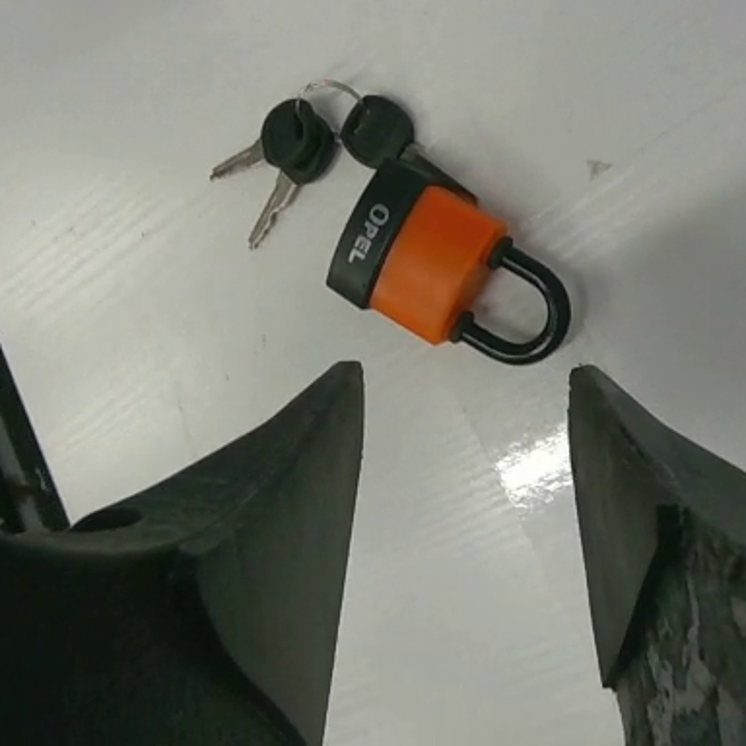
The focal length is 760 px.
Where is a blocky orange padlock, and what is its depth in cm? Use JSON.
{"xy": [416, 255], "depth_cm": 22.0}
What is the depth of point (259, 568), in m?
0.075
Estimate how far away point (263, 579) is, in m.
0.076
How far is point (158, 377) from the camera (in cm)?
29.6
